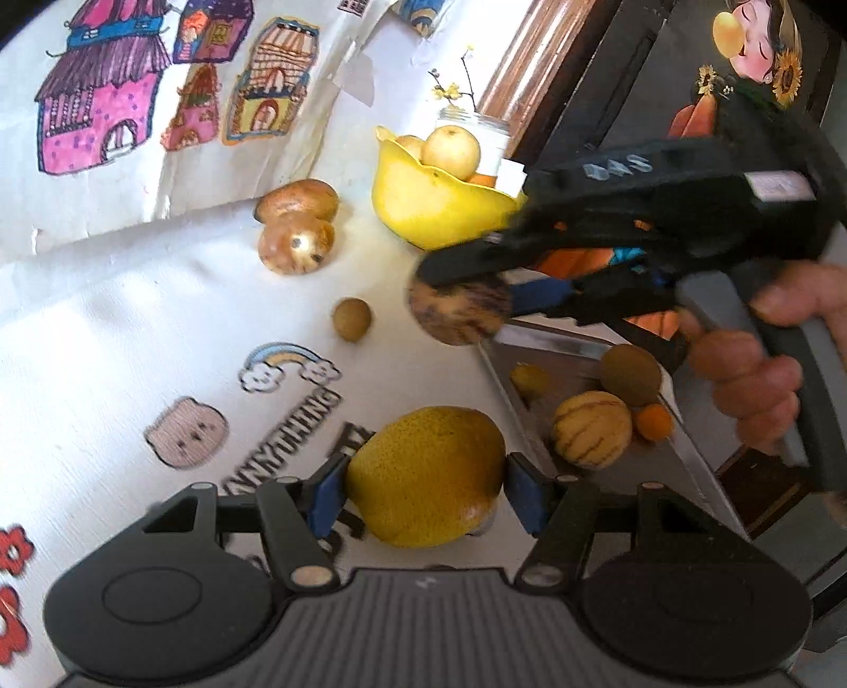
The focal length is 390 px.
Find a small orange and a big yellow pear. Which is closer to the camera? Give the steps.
Small orange: at (654, 421), depth ≈ 28.5 cm
Big yellow pear: at (424, 481), depth ≈ 12.4 cm
Compare the depths: 12.4 < 28.5
Answer: big yellow pear
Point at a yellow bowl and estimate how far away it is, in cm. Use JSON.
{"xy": [427, 206], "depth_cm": 35.5}
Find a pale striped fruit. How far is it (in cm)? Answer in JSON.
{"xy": [592, 426], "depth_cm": 22.0}
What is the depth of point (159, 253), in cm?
21.6
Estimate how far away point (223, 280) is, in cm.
23.2
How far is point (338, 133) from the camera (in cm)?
34.2
